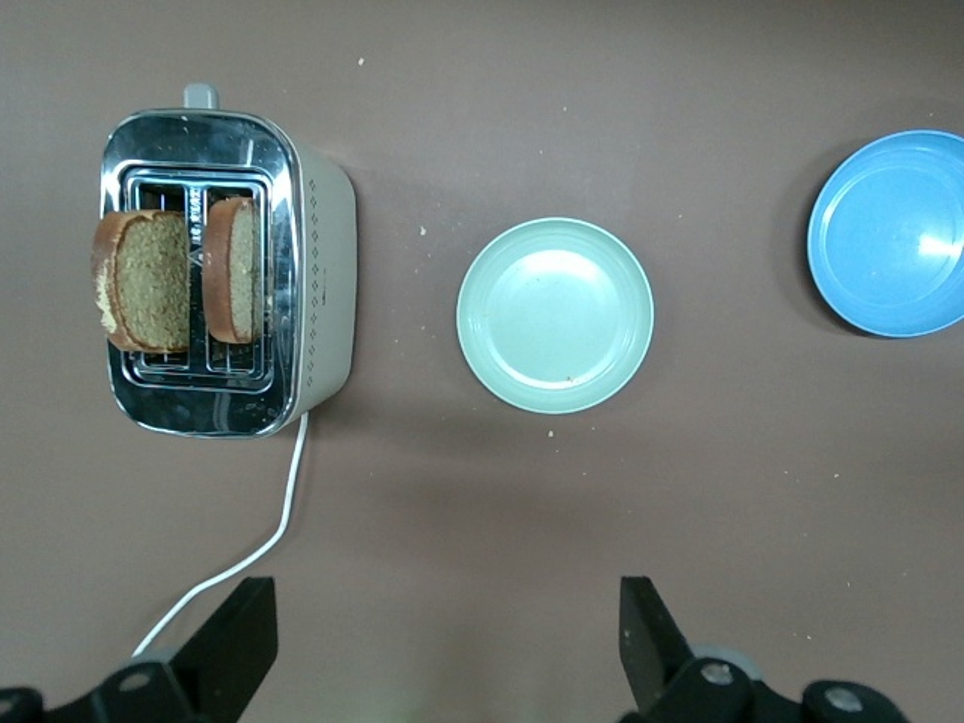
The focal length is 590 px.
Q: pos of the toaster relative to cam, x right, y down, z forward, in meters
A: (-0.227, -0.153, 0.423)
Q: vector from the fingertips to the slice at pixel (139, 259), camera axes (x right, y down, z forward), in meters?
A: (-0.237, -0.139, 0.248)
